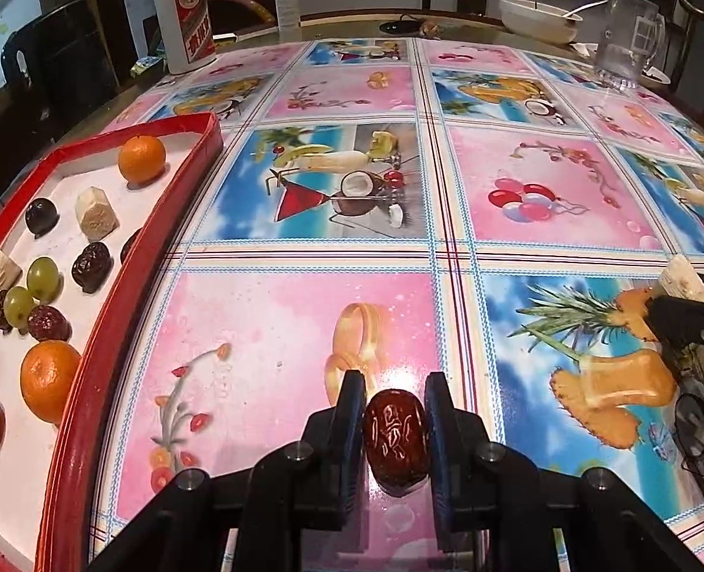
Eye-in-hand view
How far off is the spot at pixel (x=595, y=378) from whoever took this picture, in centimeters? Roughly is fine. 12 cm
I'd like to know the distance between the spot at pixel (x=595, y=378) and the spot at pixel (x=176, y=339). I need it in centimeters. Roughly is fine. 18 cm
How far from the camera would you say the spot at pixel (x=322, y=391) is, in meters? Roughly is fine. 0.13 m
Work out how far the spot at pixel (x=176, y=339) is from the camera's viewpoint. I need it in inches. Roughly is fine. 6 in
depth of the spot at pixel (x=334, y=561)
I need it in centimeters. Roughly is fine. 9 cm
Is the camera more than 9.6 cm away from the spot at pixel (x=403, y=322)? yes
